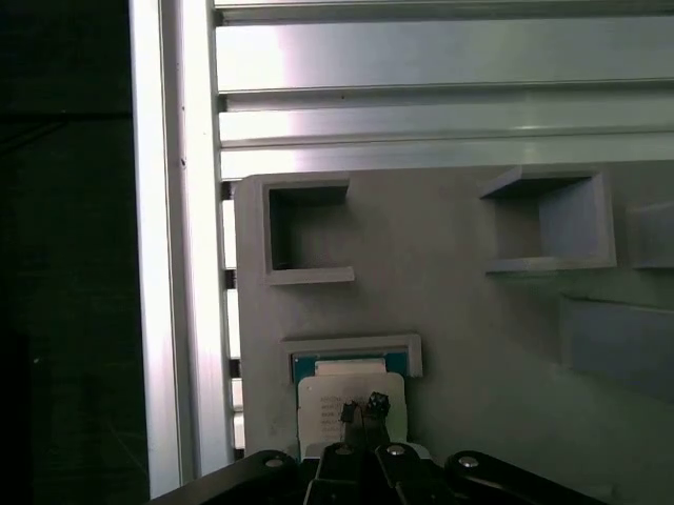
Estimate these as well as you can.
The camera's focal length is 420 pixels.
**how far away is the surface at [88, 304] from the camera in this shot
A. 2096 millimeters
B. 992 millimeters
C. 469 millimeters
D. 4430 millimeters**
B

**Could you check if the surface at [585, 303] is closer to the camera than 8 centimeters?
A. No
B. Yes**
A

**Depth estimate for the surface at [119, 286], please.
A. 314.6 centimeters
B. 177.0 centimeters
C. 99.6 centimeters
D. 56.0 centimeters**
C

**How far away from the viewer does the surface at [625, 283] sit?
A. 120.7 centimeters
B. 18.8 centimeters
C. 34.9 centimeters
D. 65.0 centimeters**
B

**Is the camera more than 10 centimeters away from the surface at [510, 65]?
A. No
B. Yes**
B

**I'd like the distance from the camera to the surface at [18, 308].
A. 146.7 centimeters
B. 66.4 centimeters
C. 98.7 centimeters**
C

